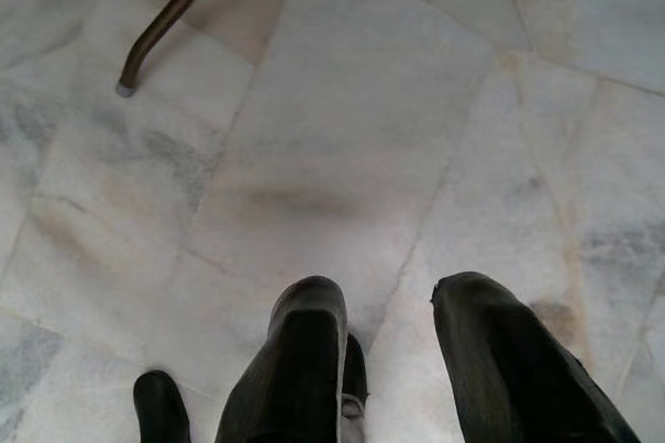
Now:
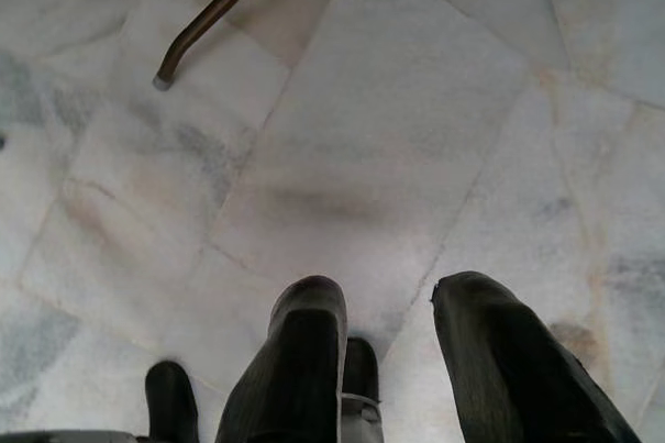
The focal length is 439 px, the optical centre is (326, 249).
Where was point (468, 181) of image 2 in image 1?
[440, 168]
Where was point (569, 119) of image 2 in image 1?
[535, 99]
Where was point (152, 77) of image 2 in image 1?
[114, 84]
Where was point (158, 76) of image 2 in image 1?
[121, 83]
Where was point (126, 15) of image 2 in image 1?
[83, 23]
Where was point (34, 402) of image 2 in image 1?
[22, 424]
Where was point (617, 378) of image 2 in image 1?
[597, 351]
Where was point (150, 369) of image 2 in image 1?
[136, 380]
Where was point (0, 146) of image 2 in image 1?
out of view
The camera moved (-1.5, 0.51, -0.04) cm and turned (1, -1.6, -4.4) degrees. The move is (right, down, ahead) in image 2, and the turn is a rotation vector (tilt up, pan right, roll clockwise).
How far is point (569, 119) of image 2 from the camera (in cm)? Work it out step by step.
Match in image 1: (535, 99)
Lens distortion: small
With the camera's turn undone = (535, 99) rotated by (-1, 1.6, 4.4) degrees = (560, 122)
Parallax in x = 560 − 569 = -9 px, too small to triangulate
Depth ≈ 62.0 cm
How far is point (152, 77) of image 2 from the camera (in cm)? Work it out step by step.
Match in image 1: (114, 84)
Lens distortion: small
With the camera's turn undone = (114, 84) rotated by (-1, 1.6, 4.4) degrees = (143, 80)
Parallax in x = 143 − 152 = -9 px, too small to triangulate
Depth ≈ 71.4 cm
